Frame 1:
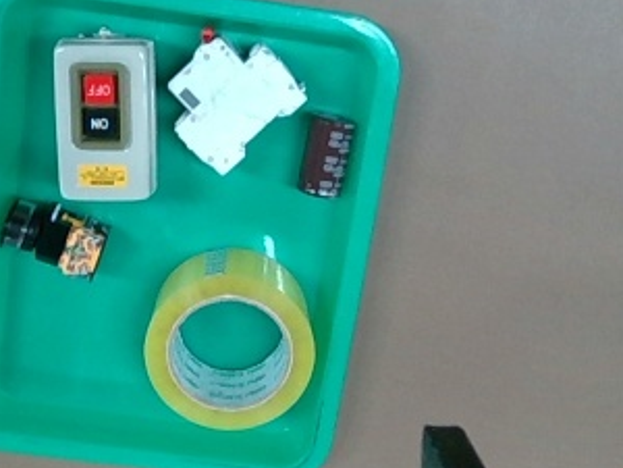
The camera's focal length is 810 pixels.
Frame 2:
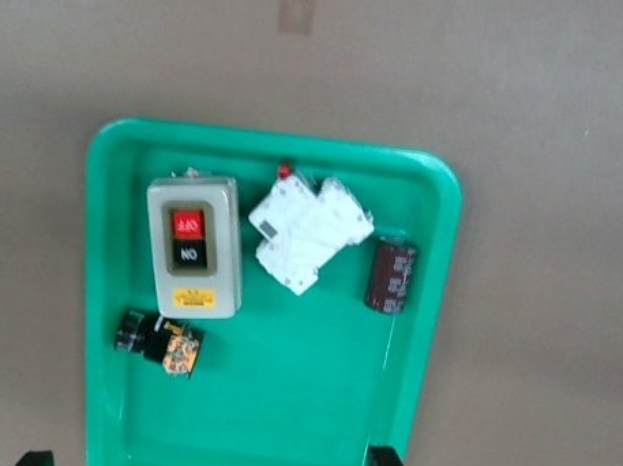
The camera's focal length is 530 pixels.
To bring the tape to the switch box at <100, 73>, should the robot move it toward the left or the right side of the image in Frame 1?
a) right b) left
b
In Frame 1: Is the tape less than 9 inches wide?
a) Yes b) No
a
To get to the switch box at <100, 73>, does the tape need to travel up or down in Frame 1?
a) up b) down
a
